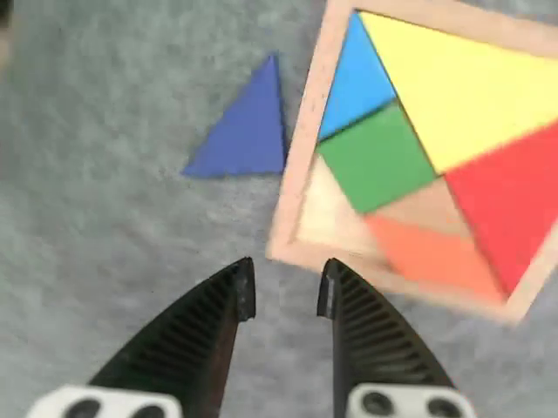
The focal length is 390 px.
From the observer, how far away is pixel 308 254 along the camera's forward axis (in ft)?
0.612

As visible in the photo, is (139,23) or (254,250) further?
(254,250)

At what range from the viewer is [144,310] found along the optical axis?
8.98 inches

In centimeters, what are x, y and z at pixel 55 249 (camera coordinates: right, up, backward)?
(-12.7, -2.2, -21.6)

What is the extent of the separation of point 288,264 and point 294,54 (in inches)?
3.95

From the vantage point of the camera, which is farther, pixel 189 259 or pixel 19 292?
pixel 19 292

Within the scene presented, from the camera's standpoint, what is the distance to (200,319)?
0.323 ft

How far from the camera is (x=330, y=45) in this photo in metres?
0.147

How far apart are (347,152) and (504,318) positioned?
11.1 centimetres

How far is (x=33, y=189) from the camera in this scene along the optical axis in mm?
201

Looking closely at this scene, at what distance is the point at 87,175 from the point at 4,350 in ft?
0.519

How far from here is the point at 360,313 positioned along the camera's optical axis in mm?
105

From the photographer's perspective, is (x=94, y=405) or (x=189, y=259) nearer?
(x=94, y=405)

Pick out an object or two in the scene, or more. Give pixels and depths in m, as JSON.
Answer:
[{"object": "wooden tray", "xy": [304, 148], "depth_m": 0.165}, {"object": "grey mat", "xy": [105, 174], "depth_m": 0.192}]

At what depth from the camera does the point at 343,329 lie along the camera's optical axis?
100 mm

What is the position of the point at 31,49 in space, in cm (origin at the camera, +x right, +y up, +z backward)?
(-11.1, 7.0, -17.0)

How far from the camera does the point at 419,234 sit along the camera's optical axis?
174 millimetres

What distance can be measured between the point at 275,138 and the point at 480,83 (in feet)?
0.269
